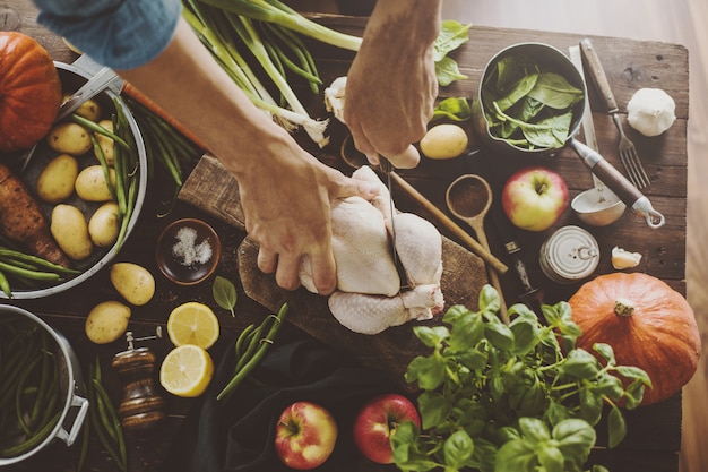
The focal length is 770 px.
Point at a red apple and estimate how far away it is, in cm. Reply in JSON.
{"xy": [381, 425], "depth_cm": 89.1}
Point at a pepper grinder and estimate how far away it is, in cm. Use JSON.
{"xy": [138, 386], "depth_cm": 94.5}
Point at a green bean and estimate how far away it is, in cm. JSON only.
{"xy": [256, 355], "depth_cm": 93.9}
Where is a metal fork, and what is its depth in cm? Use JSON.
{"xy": [614, 111], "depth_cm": 100.5}
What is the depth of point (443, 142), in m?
0.982
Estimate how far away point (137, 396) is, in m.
0.940
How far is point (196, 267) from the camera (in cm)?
97.9
